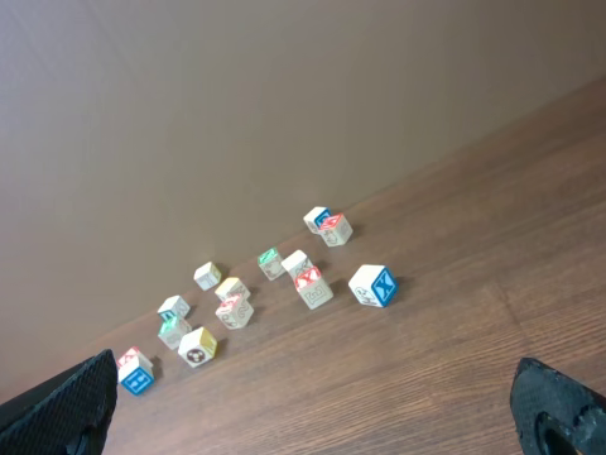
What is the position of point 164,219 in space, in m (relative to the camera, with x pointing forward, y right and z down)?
(0.657, -0.219, -0.013)

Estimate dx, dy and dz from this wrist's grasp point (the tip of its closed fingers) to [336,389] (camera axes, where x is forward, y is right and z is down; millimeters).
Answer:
(249, 26, 102)

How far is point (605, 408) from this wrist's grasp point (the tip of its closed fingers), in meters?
0.056

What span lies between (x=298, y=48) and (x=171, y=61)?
0.170m

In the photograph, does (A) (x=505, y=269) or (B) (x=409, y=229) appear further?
(B) (x=409, y=229)

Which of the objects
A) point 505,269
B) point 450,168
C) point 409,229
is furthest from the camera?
point 450,168

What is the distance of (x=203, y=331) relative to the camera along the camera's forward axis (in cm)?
49.9

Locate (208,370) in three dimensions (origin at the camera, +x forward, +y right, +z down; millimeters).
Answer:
(474, -108, 165)

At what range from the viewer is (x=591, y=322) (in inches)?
10.50

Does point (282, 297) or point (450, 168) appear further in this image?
point (450, 168)

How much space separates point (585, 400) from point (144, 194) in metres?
0.642

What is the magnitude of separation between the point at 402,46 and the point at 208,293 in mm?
455

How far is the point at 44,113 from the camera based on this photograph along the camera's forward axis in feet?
1.907

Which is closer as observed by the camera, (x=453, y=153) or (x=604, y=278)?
(x=604, y=278)

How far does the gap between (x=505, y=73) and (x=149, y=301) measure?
0.669 metres

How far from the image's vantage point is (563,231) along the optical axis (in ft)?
1.138

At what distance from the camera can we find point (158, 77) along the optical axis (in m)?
0.556

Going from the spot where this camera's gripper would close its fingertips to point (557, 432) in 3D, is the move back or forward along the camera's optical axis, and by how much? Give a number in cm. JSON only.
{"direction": "back", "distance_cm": 1.7}

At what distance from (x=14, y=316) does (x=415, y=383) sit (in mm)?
758

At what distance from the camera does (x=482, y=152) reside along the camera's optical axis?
21.38 inches

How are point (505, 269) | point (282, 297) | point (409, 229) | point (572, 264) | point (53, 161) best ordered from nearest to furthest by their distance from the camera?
point (572, 264) < point (505, 269) < point (409, 229) < point (282, 297) < point (53, 161)

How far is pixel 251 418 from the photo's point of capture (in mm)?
371

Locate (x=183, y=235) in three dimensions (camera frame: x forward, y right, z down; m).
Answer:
(0.669, -0.193, 0.013)

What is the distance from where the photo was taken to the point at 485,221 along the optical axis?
418 millimetres

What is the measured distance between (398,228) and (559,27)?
1.104 ft

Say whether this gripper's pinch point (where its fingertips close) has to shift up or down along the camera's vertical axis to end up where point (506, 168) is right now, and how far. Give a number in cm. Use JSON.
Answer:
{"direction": "up", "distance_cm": 10.5}

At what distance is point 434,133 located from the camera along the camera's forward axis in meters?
0.581
